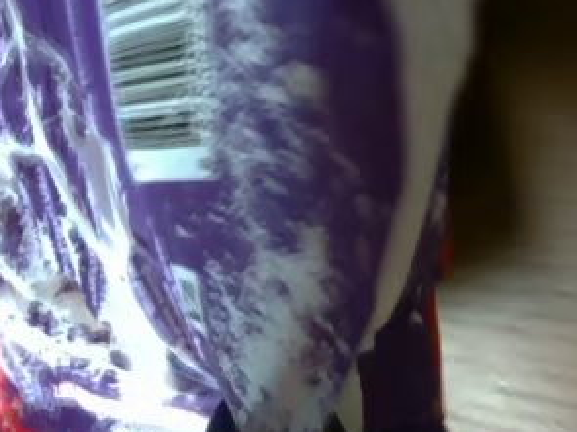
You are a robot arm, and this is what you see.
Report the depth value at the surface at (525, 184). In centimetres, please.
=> I'd estimate 13.7 cm.
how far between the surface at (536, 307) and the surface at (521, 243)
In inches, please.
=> Somewhere around 0.6 in.
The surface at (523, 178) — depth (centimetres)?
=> It's about 13.7 cm away.
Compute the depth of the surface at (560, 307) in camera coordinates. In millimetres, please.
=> Estimated at 141 mm.
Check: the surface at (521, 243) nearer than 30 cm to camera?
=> yep
